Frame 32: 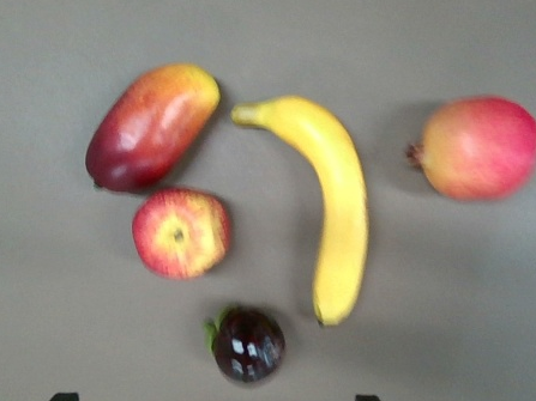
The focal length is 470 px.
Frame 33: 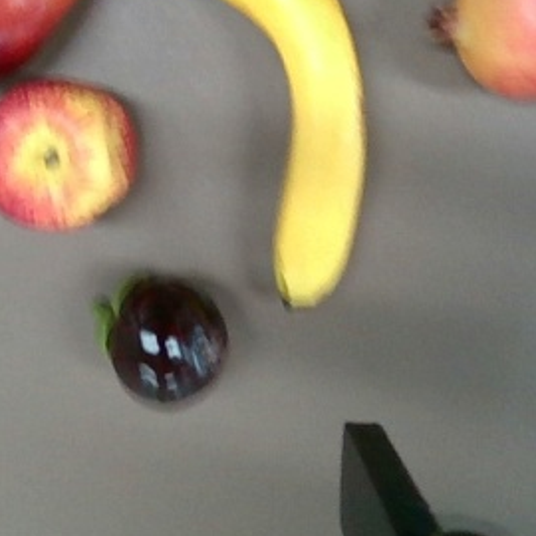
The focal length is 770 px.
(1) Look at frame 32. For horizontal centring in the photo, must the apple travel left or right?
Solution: Right.
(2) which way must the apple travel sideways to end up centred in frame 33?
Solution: Right.
